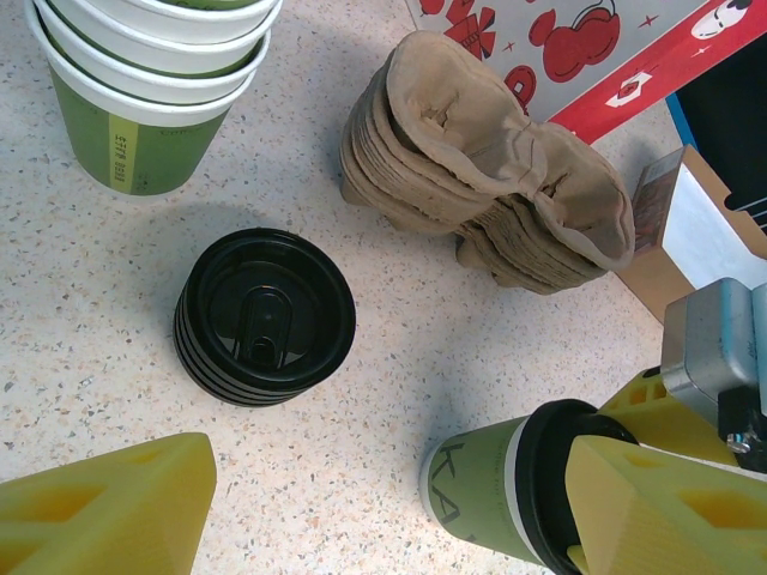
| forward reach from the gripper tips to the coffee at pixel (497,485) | 9.5 cm. |
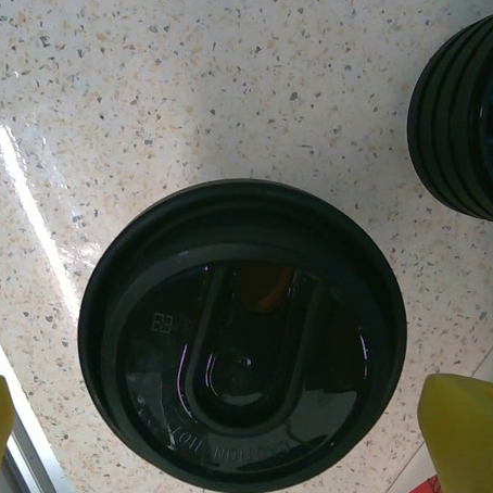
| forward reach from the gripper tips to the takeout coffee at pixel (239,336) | 1.4 cm. |
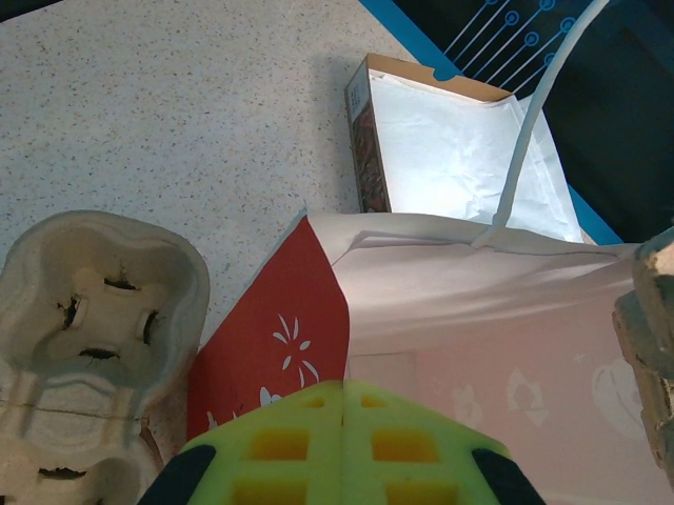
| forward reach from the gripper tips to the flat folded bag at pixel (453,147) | 39.9 cm. |
